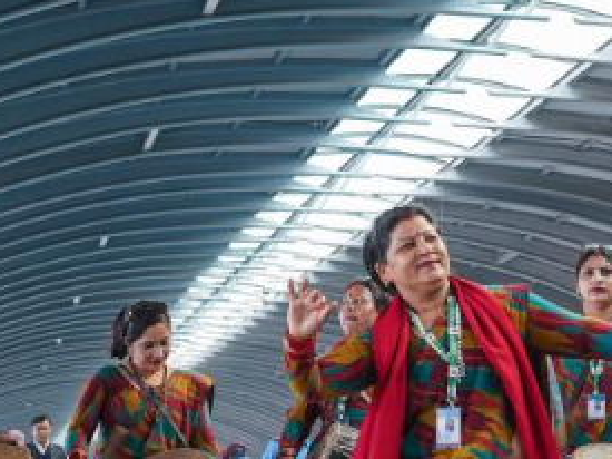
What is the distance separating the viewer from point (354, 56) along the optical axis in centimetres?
2303

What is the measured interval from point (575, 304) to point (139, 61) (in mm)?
17989

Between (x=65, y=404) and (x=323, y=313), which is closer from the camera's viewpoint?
(x=323, y=313)

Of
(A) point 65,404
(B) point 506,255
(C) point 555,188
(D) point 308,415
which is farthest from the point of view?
(A) point 65,404

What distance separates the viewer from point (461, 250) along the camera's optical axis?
35825 mm

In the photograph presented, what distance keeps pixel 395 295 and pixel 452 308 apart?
36 cm

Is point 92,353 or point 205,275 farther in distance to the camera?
point 92,353

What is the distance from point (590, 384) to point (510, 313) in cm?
226

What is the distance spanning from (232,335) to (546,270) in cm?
1581

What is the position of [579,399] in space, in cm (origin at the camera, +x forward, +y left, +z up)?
(632, -120, -75)

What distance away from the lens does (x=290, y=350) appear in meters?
4.37

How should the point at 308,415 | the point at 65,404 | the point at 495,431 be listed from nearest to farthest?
the point at 495,431 < the point at 308,415 < the point at 65,404

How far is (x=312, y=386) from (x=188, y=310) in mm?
41040

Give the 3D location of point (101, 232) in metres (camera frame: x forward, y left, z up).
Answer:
(31.66, 4.58, -0.07)

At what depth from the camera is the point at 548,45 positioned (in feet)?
73.1

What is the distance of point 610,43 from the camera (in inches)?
869

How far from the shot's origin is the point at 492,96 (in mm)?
24815

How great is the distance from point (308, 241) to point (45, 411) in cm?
3436

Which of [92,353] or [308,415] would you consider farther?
[92,353]

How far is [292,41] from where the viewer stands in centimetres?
2024

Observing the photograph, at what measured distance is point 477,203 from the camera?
3028cm

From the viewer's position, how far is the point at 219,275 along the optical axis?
39.6 m

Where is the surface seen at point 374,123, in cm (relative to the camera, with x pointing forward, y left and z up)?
(2624, -124, 191)
